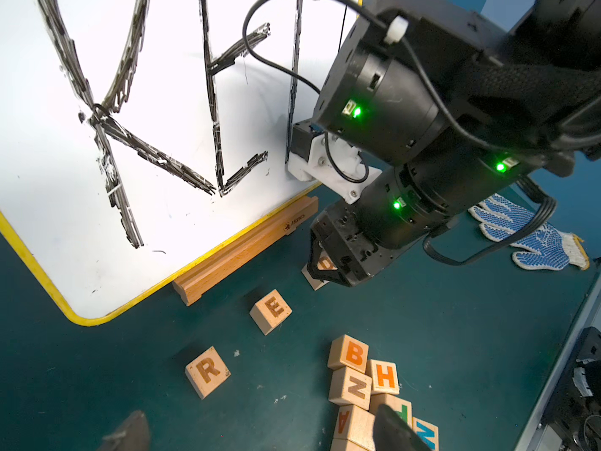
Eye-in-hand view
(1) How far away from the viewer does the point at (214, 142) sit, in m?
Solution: 0.22
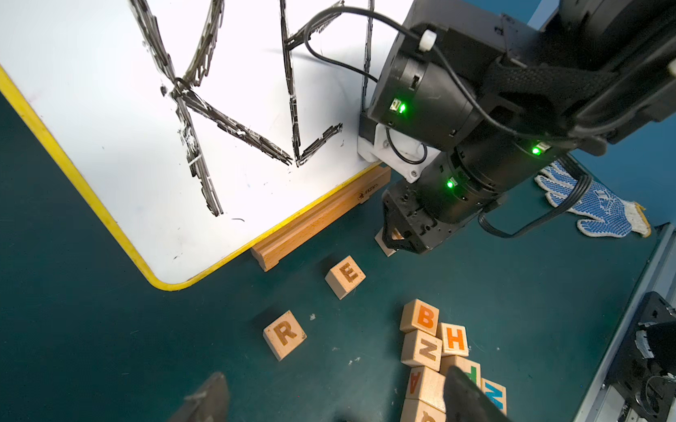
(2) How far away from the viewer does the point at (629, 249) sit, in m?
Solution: 0.47
